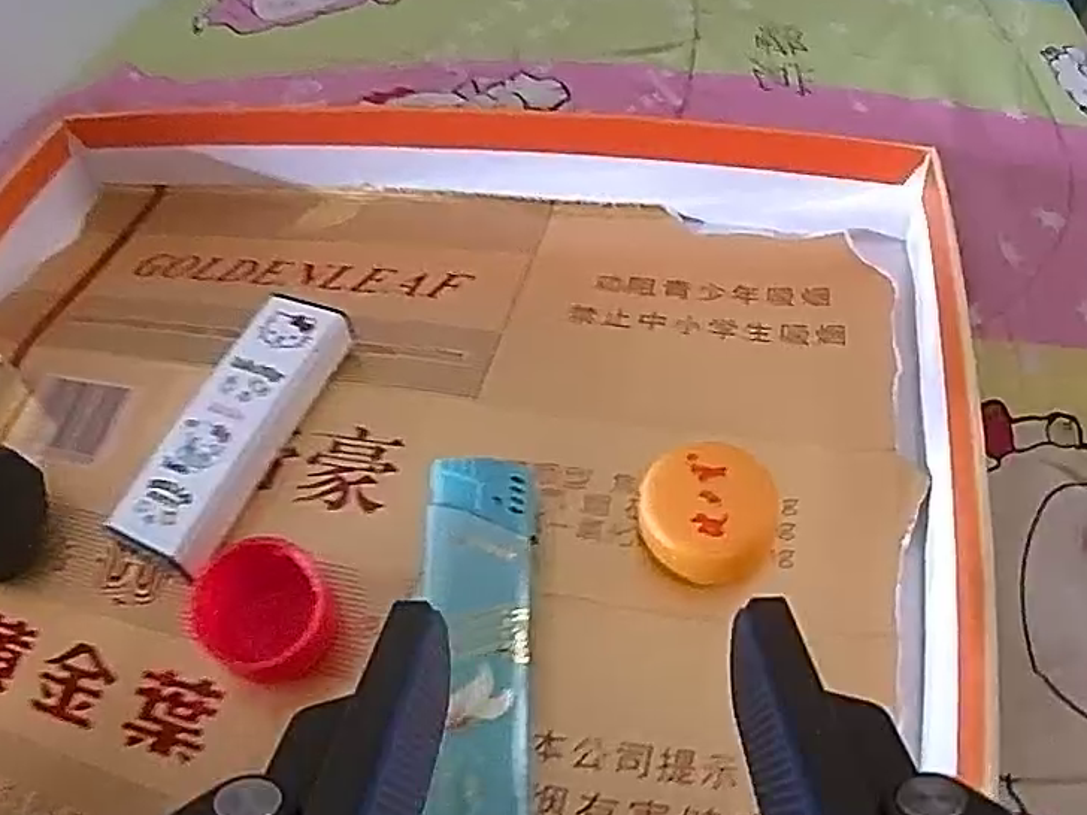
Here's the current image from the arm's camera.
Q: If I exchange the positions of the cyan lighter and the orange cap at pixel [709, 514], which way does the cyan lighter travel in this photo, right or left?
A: right
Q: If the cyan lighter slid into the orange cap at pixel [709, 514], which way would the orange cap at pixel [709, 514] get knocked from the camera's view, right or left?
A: right
